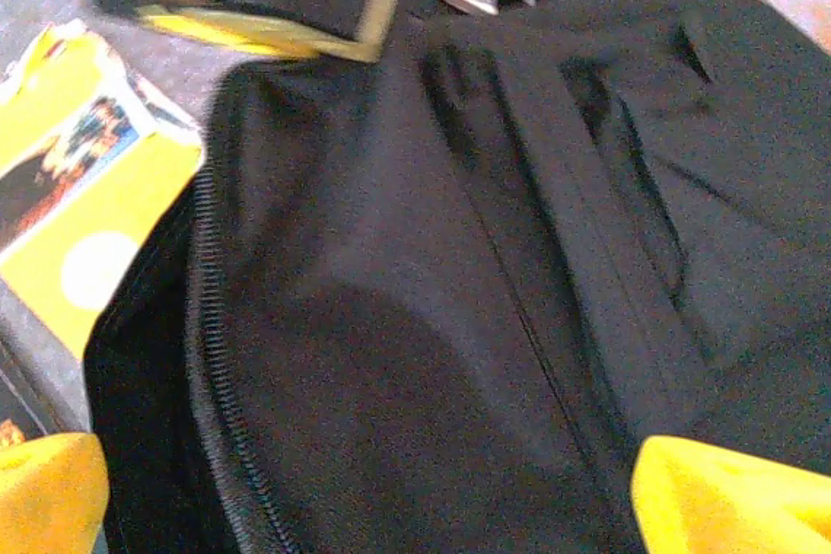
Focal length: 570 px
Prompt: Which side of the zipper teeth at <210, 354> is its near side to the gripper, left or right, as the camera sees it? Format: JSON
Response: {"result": "right"}

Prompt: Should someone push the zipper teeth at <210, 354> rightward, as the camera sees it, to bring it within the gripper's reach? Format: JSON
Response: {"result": "yes"}

